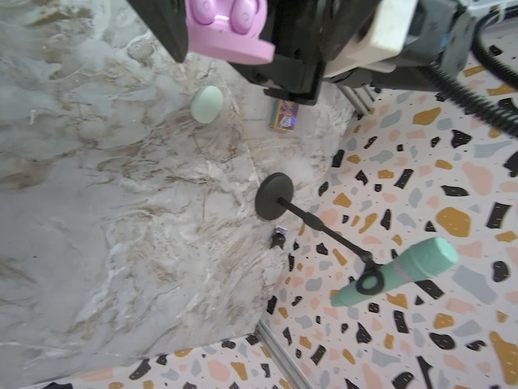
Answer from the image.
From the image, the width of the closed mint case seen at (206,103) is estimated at 45 millimeters.
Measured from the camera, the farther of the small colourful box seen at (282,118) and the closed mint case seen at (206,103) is the small colourful box.
